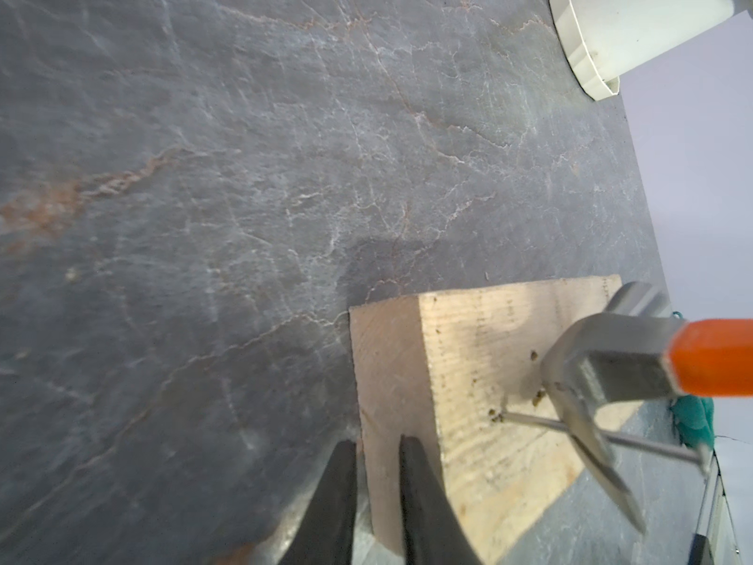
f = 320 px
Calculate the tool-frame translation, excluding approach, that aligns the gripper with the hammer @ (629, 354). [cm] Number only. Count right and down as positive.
[8, -3]
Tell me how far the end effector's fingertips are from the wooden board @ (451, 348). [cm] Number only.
4
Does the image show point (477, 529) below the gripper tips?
yes
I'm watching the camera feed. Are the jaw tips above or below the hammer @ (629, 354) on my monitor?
below
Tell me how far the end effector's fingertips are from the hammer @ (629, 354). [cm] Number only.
8
